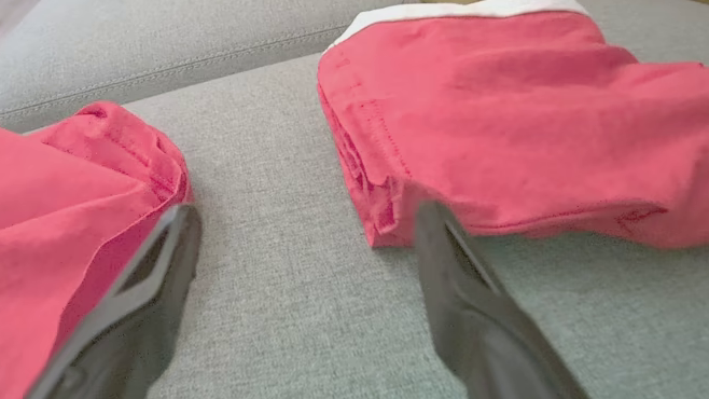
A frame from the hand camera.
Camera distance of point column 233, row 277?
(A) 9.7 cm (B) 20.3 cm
B
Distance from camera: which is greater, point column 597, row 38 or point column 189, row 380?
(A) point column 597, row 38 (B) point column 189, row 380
A
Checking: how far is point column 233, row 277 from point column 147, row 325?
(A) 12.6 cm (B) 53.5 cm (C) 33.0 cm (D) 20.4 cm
A
